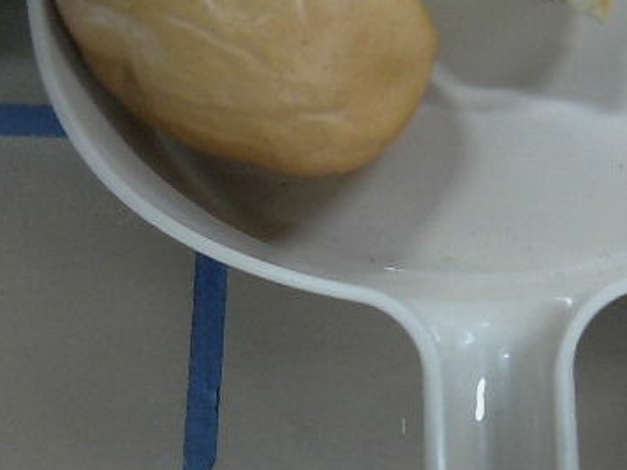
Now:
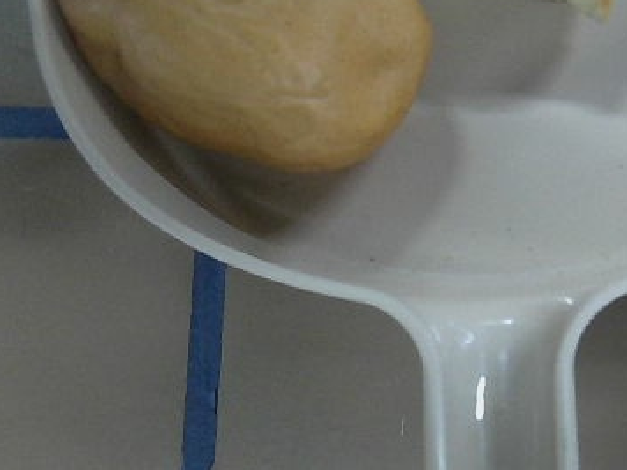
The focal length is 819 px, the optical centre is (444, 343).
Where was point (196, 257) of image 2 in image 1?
[197, 259]
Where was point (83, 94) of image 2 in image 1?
[83, 94]
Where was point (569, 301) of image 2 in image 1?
[569, 301]
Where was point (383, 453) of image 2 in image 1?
[383, 452]
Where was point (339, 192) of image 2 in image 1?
[339, 192]
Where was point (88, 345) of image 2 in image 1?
[89, 344]
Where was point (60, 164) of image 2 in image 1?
[60, 163]
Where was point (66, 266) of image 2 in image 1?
[66, 265]
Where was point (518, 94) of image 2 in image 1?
[519, 93]
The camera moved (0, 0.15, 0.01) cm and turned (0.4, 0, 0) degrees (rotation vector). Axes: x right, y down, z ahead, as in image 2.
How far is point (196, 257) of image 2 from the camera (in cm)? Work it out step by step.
Same point in image 1: (197, 259)
Lens distortion: small
With the camera's turn undone = (197, 259) rotated by (-0.4, 0, 0) degrees = (197, 265)
Parallax in y = 265 - 257 = 8 px, too small to triangulate
Estimated depth ~ 24.6 cm
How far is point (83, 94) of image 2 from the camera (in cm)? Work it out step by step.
Same point in image 1: (83, 94)
Lens distortion: small
With the camera's turn undone = (83, 94) rotated by (-0.4, 0, 0) degrees = (84, 100)
Parallax in y = 100 - 94 = 6 px, too small to triangulate
Estimated depth ~ 19.2 cm
